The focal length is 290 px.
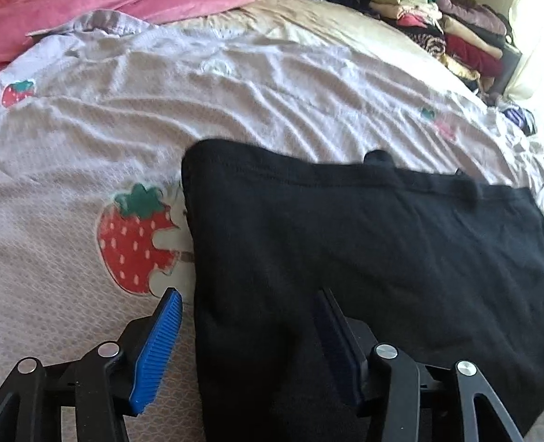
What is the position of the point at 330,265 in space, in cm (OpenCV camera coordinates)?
(3.0, 2.2, 14.1)

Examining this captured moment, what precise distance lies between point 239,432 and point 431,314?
0.113 metres

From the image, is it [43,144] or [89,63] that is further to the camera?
[89,63]

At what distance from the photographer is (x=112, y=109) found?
0.216m

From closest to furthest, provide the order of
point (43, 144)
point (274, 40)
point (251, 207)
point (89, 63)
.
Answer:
1. point (251, 207)
2. point (43, 144)
3. point (89, 63)
4. point (274, 40)

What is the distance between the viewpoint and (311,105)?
0.904ft

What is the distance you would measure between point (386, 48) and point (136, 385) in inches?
37.80

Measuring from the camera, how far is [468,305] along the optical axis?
0.484 feet

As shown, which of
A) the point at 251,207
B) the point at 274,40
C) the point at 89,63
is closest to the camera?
the point at 251,207

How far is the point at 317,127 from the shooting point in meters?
0.255

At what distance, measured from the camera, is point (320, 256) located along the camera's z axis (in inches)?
5.65

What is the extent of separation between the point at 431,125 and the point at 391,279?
0.993 ft

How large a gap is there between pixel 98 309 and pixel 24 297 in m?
0.049

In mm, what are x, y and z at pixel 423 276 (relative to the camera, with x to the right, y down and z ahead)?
(89, 32, 151)

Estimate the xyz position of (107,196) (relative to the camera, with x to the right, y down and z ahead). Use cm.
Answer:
(-10.3, -1.6, 16.1)

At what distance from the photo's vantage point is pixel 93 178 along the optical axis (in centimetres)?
16.6

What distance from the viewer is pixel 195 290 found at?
0.126 meters

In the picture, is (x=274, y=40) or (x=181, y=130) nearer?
(x=181, y=130)

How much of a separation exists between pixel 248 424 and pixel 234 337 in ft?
0.123

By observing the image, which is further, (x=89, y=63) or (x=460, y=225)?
(x=89, y=63)

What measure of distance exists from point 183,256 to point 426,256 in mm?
145

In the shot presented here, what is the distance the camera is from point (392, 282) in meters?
0.142

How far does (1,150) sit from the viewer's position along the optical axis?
0.170m
